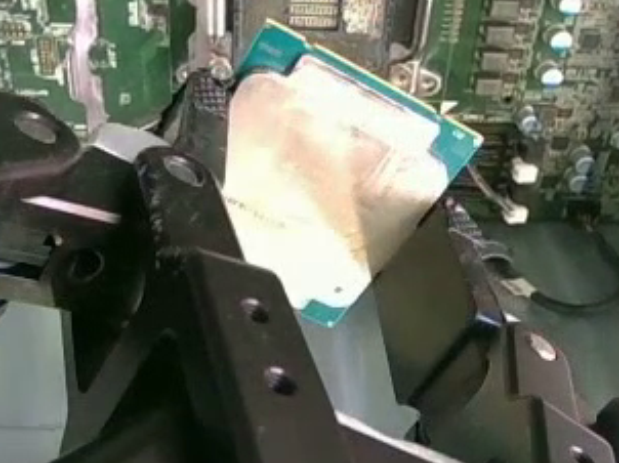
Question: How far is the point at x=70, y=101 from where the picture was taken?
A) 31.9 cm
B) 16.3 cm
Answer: A) 31.9 cm

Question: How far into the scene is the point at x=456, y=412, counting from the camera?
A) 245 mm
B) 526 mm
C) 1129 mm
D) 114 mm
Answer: D) 114 mm

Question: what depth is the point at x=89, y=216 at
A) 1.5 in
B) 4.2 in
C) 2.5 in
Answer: B) 4.2 in

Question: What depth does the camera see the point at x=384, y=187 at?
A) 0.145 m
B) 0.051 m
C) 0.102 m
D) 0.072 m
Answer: A) 0.145 m

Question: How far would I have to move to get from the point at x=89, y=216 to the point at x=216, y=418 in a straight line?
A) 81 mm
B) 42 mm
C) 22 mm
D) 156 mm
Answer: B) 42 mm

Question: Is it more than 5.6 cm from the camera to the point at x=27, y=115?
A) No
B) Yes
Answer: B) Yes

